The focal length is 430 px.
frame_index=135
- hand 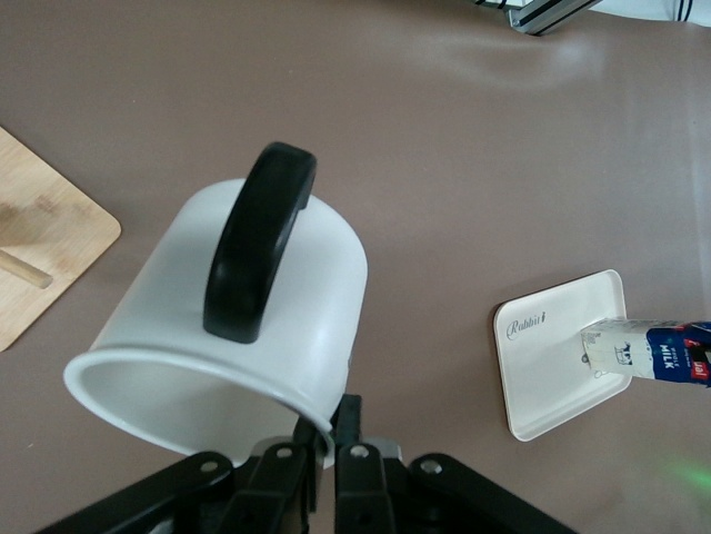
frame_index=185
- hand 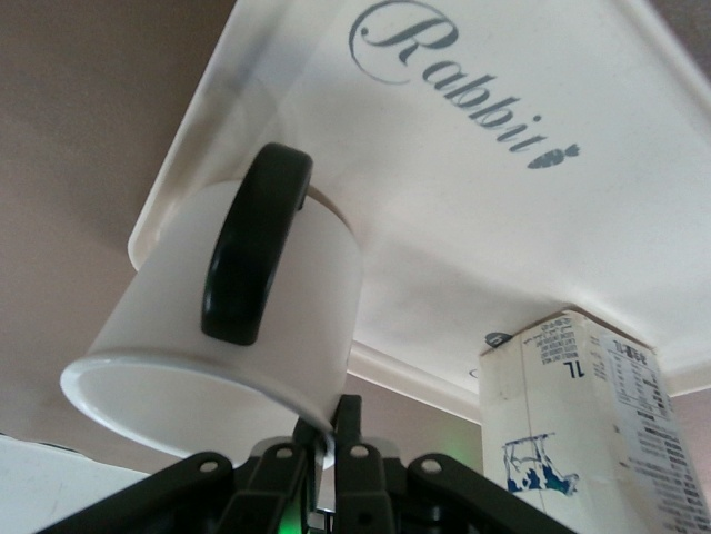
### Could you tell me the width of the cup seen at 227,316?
80 millimetres

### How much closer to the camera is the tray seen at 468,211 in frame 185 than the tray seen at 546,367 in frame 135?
517 millimetres

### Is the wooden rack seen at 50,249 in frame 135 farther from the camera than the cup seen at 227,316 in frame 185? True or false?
True

